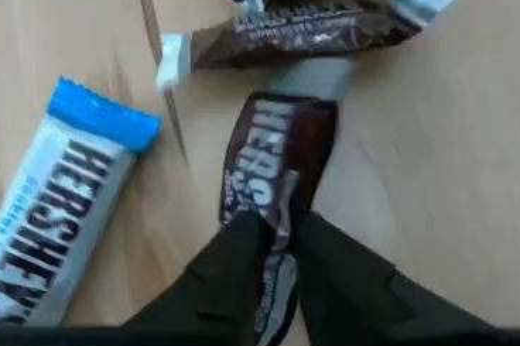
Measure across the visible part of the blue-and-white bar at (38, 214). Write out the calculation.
Actual span ~ 2.6 cm
Edges: (6, 199), (97, 242)
Apparent span = sqrt((97 - 6)**2 + (242 - 199)**2) = 101 px
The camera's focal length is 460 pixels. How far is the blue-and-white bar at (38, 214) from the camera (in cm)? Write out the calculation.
Depth = focal length * actual span / apparent span = 460 * 2.6 / 101 = 11.8 cm
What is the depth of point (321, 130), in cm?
11.5
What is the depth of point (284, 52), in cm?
12.8
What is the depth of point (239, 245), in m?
0.085
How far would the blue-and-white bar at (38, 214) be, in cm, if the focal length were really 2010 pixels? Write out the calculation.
Depth = focal length * actual span / apparent span = 2010 * 2.6 / 101 = 51.7 cm
